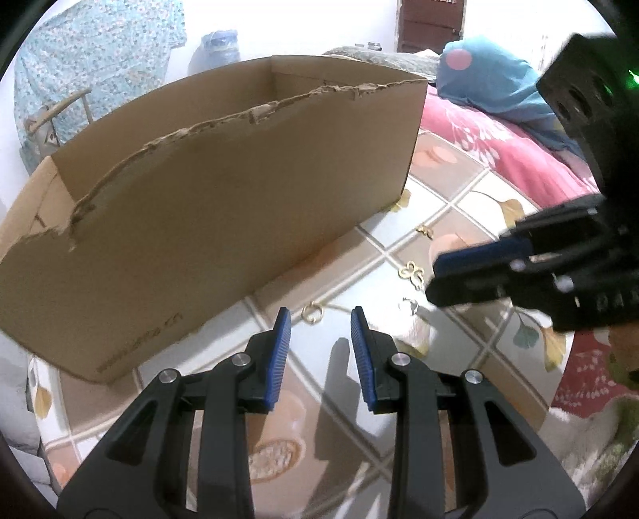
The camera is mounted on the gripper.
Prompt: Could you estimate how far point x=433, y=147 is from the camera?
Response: 26.3 centimeters

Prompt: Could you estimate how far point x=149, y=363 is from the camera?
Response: 11.8 centimeters

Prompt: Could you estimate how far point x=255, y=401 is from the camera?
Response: 6.4 centimeters

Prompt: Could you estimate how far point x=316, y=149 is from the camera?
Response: 11.2 centimeters

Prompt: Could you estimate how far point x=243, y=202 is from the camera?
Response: 10.4 centimeters

